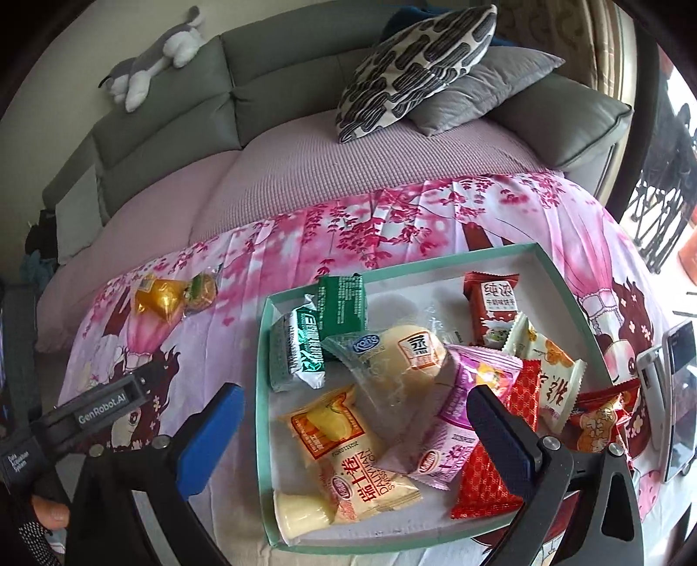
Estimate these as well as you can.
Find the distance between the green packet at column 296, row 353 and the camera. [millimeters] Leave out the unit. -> 192
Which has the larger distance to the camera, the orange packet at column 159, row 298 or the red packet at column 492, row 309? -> orange packet
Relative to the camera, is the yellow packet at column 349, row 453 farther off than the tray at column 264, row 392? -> no
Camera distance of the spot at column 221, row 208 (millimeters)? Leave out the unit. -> 458
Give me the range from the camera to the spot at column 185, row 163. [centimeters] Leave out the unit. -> 75
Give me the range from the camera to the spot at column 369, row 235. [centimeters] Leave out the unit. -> 31
